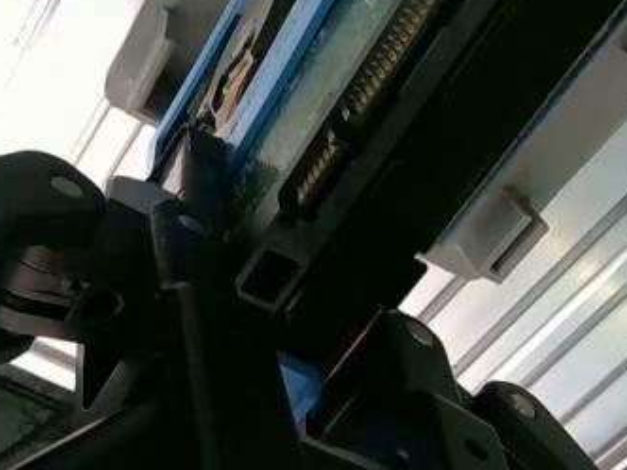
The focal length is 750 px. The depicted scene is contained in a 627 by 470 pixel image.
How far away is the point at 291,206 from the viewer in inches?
4.52

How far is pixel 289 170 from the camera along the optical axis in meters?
0.12

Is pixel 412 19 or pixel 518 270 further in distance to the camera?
pixel 518 270

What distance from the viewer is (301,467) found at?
0.08 meters

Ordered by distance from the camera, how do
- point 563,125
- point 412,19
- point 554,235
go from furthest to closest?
point 554,235, point 563,125, point 412,19

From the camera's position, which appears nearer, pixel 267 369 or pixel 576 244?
pixel 267 369

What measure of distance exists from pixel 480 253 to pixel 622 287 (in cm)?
10.3

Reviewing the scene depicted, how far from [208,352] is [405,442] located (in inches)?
1.33

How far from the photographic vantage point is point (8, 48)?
305mm

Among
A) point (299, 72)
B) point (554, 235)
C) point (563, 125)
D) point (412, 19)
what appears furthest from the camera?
point (554, 235)

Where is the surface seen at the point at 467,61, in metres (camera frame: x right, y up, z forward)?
(0.020, 0.023, 0.103)

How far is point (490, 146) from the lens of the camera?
4.24 inches

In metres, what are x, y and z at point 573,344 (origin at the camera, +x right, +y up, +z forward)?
(0.140, -0.060, 0.429)

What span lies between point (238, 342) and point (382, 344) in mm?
38

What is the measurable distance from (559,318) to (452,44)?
1.122 ft

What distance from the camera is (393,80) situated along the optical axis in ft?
0.35

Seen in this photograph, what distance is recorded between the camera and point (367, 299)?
11.9cm

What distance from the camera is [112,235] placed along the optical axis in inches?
4.35

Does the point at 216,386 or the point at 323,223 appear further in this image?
the point at 323,223

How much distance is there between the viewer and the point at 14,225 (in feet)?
0.30

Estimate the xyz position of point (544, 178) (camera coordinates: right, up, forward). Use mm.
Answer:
(106, 26, 365)

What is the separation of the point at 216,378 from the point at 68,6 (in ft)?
0.85

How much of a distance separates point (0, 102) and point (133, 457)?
27.9cm
